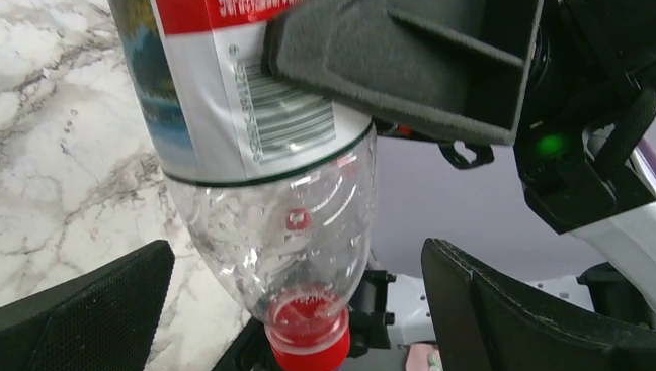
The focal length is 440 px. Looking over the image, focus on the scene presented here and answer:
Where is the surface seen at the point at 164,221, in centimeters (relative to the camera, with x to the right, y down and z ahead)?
(-16.0, 3.6, 42.5)

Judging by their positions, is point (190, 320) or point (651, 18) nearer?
point (651, 18)

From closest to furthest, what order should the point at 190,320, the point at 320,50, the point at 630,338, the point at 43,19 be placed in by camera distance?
the point at 630,338 < the point at 320,50 < the point at 43,19 < the point at 190,320

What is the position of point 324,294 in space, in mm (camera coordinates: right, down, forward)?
(-1, 36, 144)

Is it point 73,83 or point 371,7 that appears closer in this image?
point 371,7

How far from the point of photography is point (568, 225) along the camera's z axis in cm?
26.7

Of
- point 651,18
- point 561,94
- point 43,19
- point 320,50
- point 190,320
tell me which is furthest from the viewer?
point 190,320

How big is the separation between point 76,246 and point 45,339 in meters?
0.306

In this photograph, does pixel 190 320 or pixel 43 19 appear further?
pixel 190 320

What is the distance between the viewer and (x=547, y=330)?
7.4 cm

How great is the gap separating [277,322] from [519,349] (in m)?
0.088

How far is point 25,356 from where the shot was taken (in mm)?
72

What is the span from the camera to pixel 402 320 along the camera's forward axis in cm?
44.9

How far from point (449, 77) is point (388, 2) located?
3.3 centimetres

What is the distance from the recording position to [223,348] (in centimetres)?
45.0

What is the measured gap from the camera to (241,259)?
128 mm

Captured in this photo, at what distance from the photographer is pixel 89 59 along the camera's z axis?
395 millimetres

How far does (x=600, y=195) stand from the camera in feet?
0.790

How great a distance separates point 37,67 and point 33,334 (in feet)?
1.164

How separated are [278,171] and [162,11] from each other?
42 millimetres

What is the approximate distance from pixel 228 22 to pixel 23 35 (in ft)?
1.167

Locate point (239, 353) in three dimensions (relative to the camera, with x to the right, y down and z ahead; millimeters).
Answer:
(-96, 181, 465)

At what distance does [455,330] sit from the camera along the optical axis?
4.64 inches
